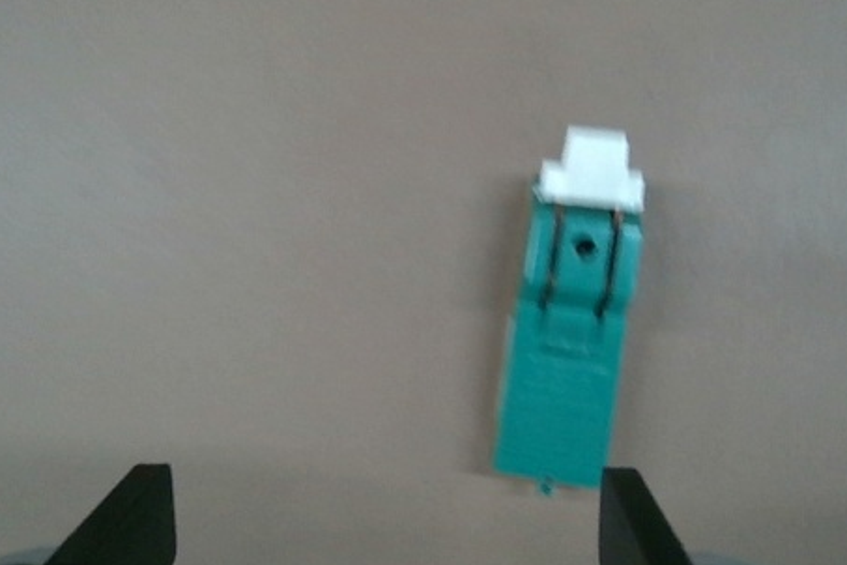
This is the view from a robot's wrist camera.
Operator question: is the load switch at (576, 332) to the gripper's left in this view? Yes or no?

No

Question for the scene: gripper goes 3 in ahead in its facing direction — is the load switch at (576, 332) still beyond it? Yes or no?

Yes

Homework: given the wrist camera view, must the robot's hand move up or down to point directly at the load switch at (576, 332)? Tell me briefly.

Up.

